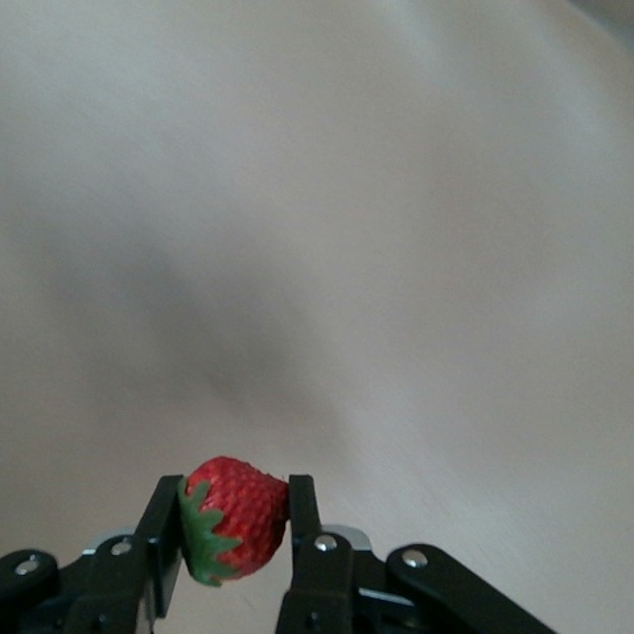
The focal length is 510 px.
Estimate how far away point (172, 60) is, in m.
0.262
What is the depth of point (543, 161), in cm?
24.6
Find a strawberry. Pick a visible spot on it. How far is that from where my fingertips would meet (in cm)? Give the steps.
Where the fingertips would meet: pixel (236, 505), depth ≈ 16.4 cm
Strawberry: pixel (233, 505), depth ≈ 13.7 cm
Ahead = object depth − fingertip depth = 13.7 − 16.4 = -2.7 cm
Right of the fingertips ≈ 0.1 cm
Down from the fingertips ≈ -1.0 cm
Straight-line distance = √(ahead² + right² + down²) = √((-2.7)² + 0.1² + (-1.0)²) = 2.9 cm
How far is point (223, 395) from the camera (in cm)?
24.1
